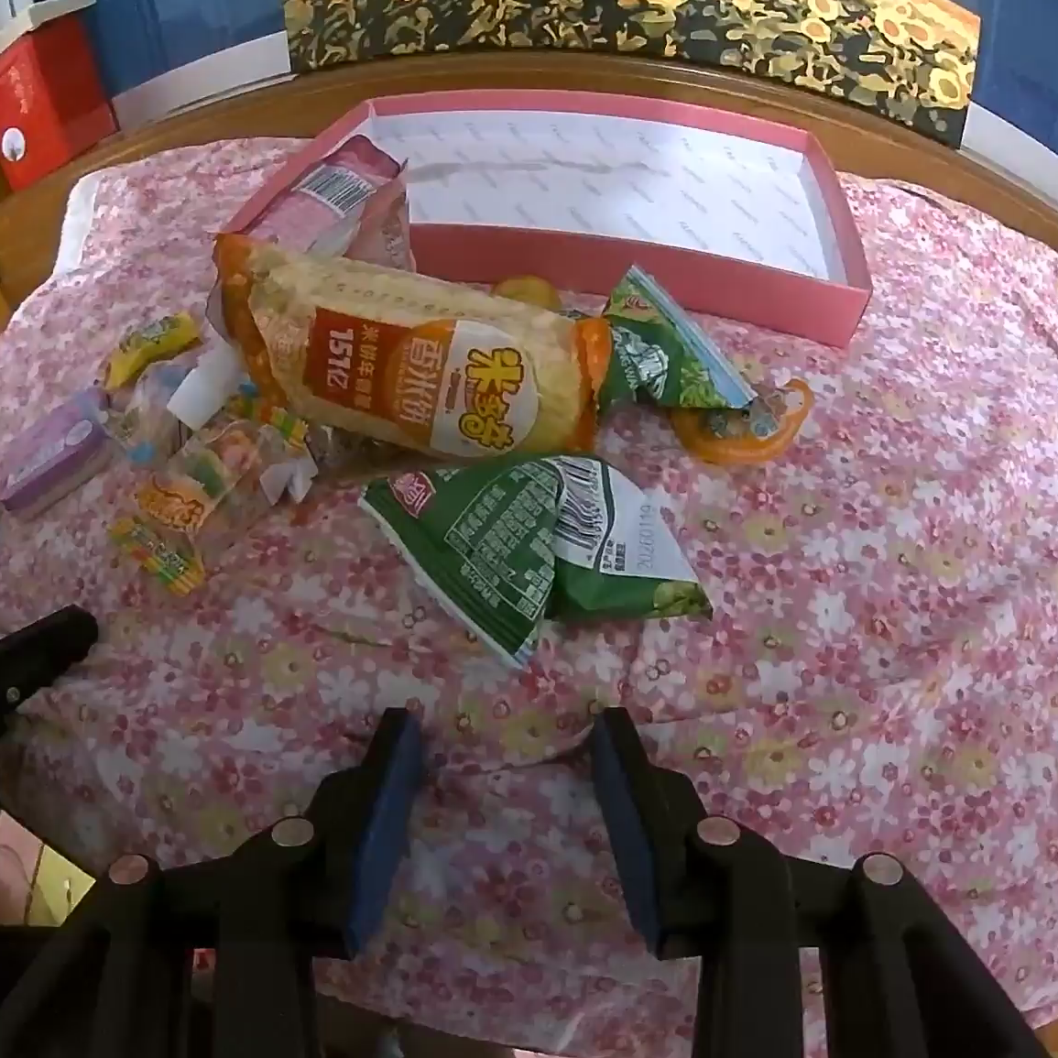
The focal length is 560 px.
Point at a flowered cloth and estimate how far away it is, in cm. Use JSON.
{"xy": [963, 655], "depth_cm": 11.6}
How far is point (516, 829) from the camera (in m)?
0.099
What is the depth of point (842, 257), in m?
0.184
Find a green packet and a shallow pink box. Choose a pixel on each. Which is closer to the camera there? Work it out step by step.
Green packet: at (515, 543), depth ≈ 11.0 cm
Shallow pink box: at (571, 188), depth ≈ 23.5 cm
Depths: 11.0 < 23.5
Closer: green packet
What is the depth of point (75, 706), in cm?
11.0
